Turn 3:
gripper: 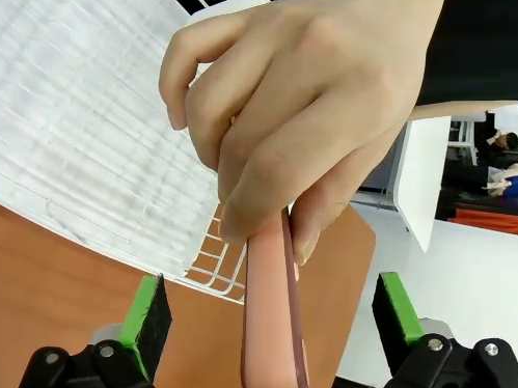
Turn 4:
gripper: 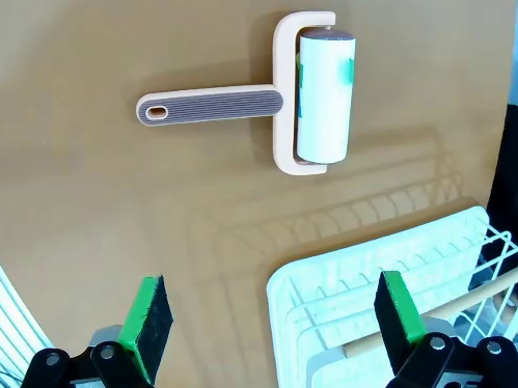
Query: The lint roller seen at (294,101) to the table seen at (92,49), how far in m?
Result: 0.164
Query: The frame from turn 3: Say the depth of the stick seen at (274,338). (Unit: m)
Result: 0.099
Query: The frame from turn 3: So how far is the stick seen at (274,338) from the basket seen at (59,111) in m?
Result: 0.356
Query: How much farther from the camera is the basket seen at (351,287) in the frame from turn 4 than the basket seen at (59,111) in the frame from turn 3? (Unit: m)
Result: 0.085
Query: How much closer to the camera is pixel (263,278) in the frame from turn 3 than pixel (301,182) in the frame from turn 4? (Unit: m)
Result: 0.236
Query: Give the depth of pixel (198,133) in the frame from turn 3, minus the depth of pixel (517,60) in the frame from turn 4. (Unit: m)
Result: -1.106
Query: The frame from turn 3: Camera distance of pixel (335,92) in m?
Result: 0.143
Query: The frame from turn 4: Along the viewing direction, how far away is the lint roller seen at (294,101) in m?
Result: 0.297
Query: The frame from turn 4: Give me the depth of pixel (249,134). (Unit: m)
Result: 0.317
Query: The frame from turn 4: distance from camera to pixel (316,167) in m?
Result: 0.335
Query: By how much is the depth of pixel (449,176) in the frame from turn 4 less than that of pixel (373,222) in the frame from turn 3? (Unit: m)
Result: 1.473
